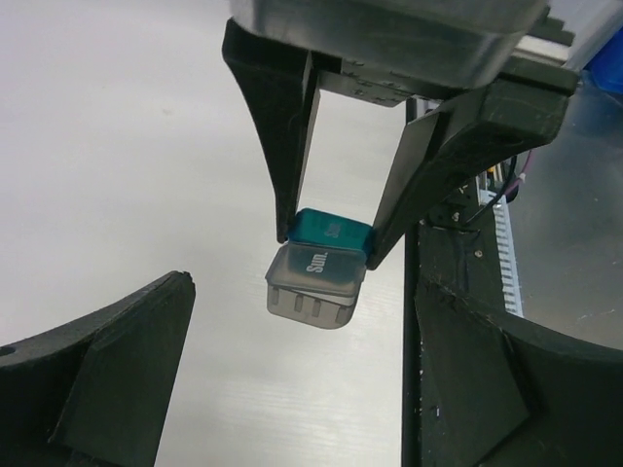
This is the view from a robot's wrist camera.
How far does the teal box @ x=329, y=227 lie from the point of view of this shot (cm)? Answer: Approx. 18.6 centimeters
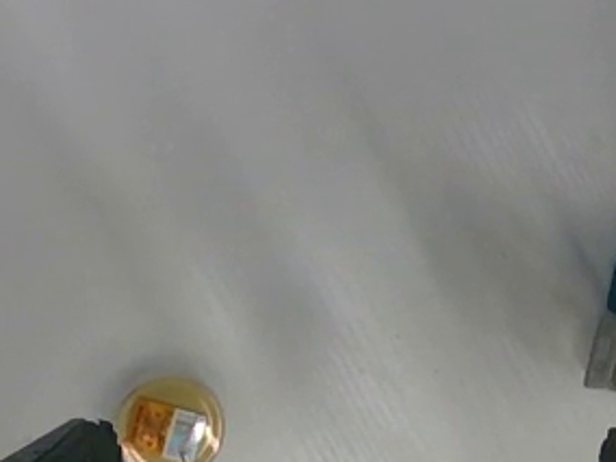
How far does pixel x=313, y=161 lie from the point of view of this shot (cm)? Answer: Approx. 32.1 centimeters
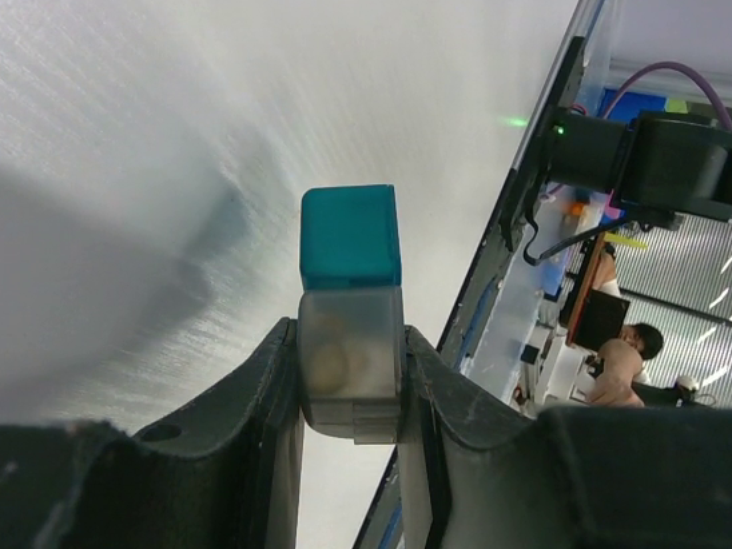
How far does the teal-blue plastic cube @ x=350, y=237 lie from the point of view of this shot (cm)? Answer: Approx. 12.1 centimeters
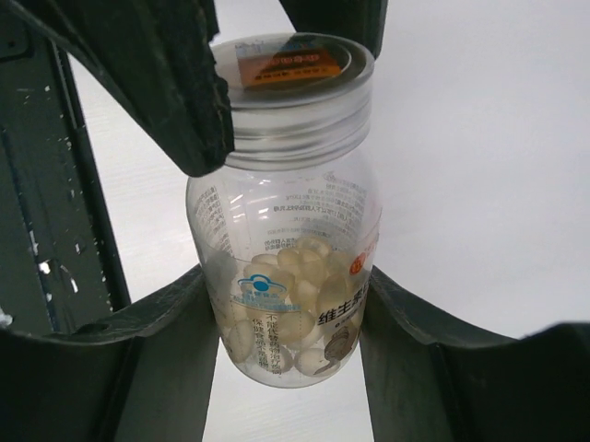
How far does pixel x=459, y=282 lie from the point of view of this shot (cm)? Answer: Approx. 37.3 centimeters
